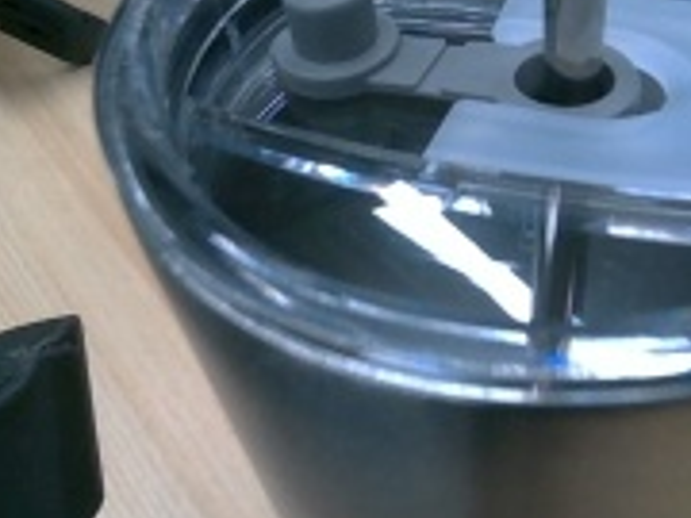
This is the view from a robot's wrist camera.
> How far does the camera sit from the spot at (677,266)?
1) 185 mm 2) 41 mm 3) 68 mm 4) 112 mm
3
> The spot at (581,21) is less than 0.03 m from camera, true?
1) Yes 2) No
2
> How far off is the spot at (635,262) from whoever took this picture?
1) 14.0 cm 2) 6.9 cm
2
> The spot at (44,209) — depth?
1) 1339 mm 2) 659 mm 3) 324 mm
3
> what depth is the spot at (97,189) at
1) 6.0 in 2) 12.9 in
2
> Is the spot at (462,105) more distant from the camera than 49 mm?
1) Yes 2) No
1
